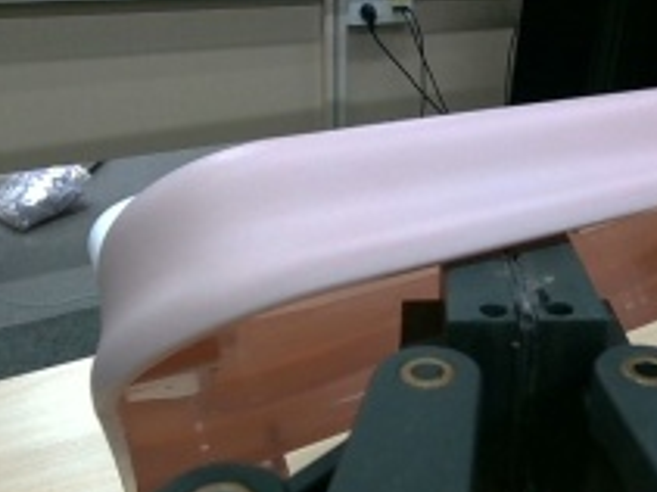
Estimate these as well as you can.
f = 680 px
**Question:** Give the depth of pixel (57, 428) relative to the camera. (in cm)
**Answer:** 42.6

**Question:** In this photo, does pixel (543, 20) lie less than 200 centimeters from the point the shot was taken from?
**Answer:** yes

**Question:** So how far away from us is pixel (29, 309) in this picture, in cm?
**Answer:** 164.3

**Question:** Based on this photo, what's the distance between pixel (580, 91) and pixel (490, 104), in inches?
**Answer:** 16.3

